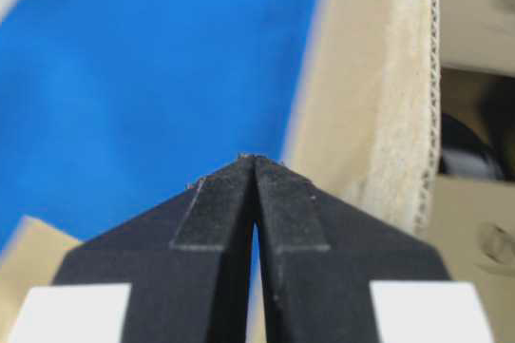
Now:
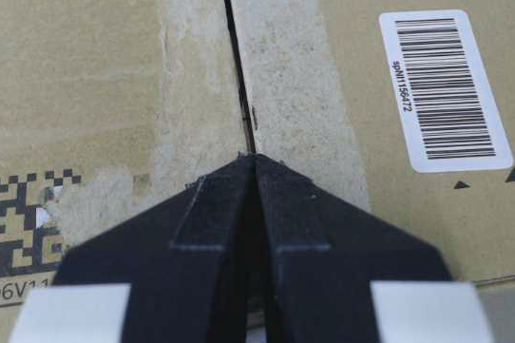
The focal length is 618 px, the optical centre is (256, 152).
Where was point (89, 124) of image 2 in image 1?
hidden
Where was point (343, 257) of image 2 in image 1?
on the gripper
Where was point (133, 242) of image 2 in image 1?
on the gripper
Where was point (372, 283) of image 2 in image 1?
on the gripper
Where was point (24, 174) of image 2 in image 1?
hidden
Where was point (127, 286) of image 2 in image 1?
on the gripper
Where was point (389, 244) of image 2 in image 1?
on the gripper
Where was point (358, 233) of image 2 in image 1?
on the gripper
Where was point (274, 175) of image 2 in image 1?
on the gripper
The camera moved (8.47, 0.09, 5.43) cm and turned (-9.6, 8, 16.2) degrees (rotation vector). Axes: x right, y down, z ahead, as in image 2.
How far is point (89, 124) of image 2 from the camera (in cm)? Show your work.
Same point in image 1: hidden, so can't triangulate
Estimated depth ≈ 16.6 cm
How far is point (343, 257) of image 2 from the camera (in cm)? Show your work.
Same point in image 1: it moves with the camera, so can't triangulate
Estimated depth ≈ 9.3 cm
